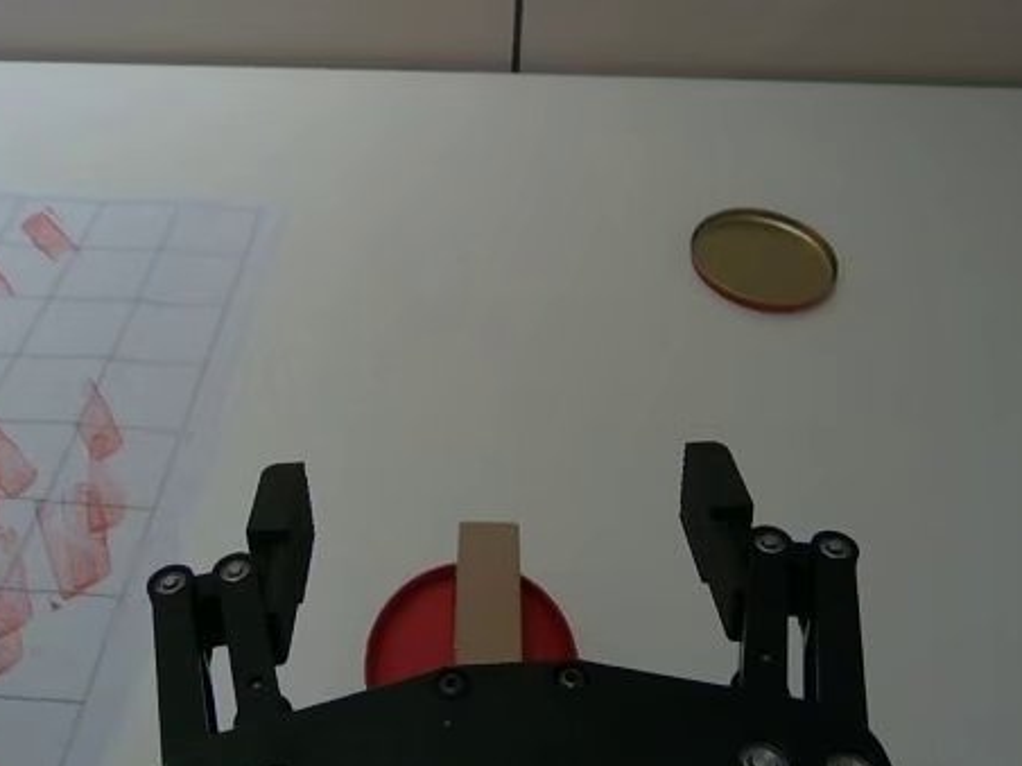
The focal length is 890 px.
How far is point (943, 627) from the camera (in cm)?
28.8
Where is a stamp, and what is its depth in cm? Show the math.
Pixel: (487, 577)
Opposite edges: (457, 593), (521, 593)
Apparent size = 521 - 457 = 64 px
True size ≈ 1.8 cm
Distance = focal length · true size / apparent size = 890 · 1.8 / 64 = 25.0 cm
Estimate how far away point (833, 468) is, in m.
0.331
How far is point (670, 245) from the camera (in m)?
0.413
